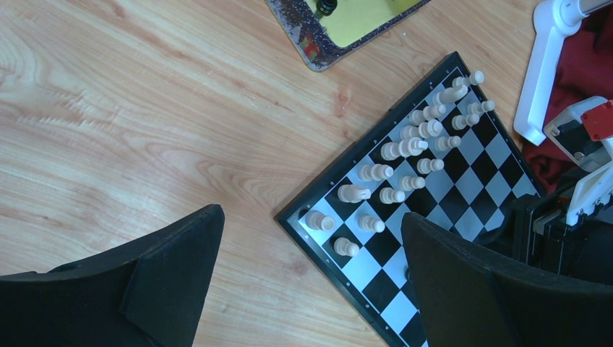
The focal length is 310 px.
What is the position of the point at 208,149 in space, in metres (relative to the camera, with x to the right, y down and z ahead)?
(-0.090, -0.024, 0.273)

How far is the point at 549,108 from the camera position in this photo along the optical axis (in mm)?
399

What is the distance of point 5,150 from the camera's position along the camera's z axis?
22.4 cm

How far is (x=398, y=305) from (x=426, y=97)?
22.0 centimetres

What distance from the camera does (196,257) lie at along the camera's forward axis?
11.6cm

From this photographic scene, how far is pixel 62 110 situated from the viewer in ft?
0.775

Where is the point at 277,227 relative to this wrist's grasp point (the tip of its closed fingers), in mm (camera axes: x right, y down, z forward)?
(-32, 29, 142)

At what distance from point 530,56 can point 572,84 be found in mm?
63

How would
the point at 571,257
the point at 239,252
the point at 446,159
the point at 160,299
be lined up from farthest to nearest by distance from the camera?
the point at 446,159 > the point at 239,252 > the point at 571,257 > the point at 160,299

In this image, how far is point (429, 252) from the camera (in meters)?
0.111

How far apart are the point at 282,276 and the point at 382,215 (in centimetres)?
11.5

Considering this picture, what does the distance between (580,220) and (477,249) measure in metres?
0.168

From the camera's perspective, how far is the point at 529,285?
0.062m

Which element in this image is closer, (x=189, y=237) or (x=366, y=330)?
(x=189, y=237)

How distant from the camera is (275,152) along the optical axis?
0.293 m

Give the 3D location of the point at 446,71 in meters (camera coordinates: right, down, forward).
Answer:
(0.151, -0.118, 0.347)

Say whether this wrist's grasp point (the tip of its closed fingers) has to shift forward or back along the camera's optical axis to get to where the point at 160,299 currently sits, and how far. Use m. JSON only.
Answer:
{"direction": "back", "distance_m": 0.060}

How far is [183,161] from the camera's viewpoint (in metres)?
0.265

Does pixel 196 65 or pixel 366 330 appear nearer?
pixel 196 65

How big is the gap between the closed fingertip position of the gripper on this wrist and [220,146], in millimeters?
157

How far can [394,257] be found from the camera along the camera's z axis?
12.43 inches

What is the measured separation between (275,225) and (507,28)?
15.55 inches

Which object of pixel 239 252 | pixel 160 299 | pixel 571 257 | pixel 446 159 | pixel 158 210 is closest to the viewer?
pixel 160 299

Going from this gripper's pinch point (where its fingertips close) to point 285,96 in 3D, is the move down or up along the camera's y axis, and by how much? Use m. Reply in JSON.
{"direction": "up", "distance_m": 0.095}

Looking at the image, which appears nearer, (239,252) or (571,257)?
(571,257)

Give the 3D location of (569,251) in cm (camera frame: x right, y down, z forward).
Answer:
(17.2, 4.9, 20.5)

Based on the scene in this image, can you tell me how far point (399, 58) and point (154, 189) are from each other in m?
0.283
